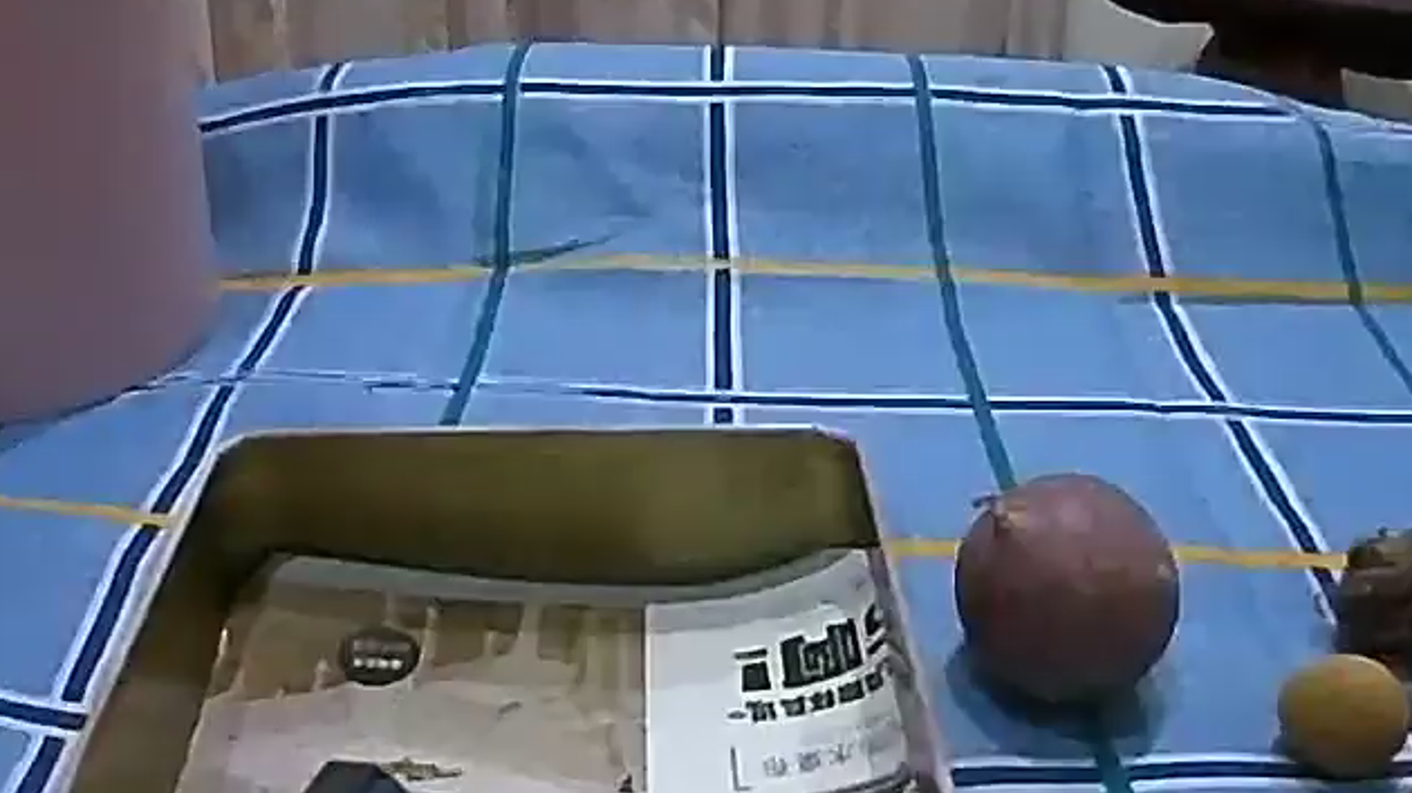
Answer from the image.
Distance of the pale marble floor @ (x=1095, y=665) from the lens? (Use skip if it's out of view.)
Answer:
skip
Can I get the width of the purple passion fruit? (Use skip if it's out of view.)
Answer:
~4.9 cm.
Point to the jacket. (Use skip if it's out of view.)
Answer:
skip
